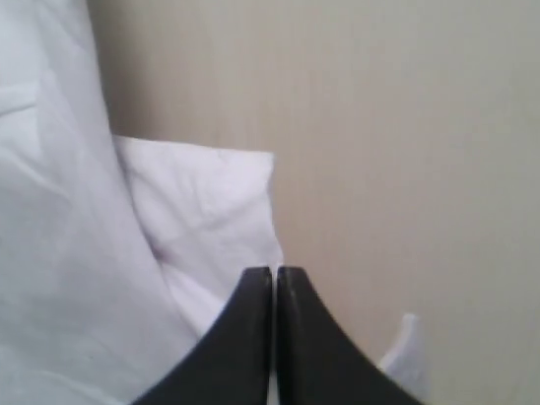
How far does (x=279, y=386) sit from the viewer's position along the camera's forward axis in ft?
0.363

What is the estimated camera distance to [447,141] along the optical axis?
17.2 cm

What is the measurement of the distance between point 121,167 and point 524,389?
19.6 cm

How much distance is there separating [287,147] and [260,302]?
95 mm

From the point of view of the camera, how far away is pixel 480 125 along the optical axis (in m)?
0.169

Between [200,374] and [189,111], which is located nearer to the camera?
[200,374]

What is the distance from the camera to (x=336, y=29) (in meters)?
0.163

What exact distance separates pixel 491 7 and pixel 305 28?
61 mm

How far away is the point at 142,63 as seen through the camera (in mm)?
178

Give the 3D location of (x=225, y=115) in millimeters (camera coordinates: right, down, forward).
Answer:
(-17, -33, 182)

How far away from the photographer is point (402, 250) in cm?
19.6

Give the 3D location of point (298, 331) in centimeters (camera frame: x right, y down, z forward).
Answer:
(0.5, 2.3, 8.7)

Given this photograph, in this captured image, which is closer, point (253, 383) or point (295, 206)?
point (253, 383)

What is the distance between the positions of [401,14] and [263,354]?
0.125 meters

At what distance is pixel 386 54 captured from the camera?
164mm

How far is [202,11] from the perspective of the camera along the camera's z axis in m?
0.168

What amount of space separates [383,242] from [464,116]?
58mm

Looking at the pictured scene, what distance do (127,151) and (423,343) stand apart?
14.8 cm

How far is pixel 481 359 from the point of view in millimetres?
215

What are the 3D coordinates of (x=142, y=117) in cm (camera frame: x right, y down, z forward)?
(-4.9, -3.3, 18.7)
